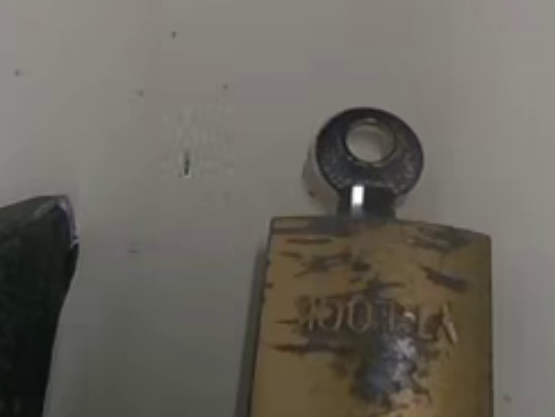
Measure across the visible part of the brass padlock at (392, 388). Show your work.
Real size ≈ 2.3 cm
Edge pixels: (253, 388), (492, 388)
Size in pixels = 492 - 253 = 239 px
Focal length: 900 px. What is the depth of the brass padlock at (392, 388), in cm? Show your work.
Depth = focal length * real size / size in pixels = 900 * 2.3 / 239 = 8.7 cm
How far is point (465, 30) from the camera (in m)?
0.115
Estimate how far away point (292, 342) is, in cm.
8.6
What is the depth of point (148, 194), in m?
0.106
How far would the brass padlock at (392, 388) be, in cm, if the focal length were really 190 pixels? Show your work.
Depth = focal length * real size / size in pixels = 190 * 2.3 / 239 = 1.8 cm
